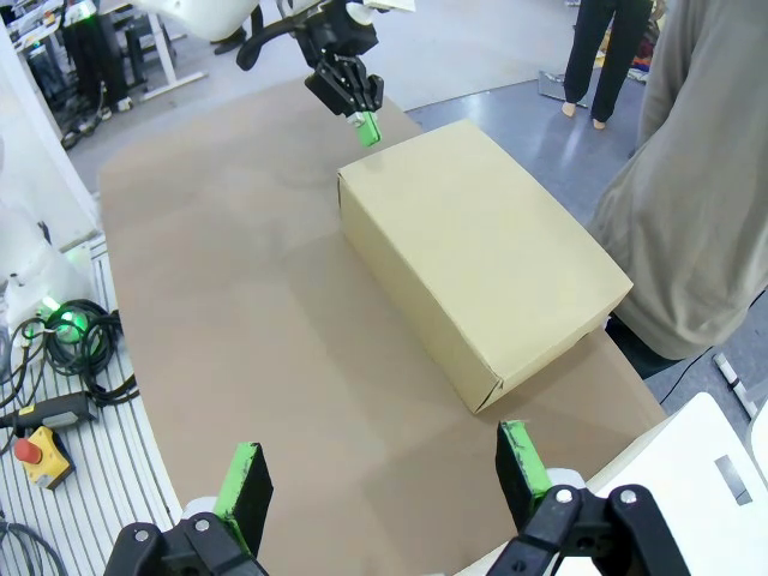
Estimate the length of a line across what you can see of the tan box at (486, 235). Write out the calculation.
Physical size ≈ 24.4 cm
Edges: (394, 302), (547, 193)
Apparent size = √((547 - 394)² + (302 - 193)²) = 188 px
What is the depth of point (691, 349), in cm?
63.2
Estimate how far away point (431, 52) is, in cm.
273.1
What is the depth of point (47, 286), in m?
0.619
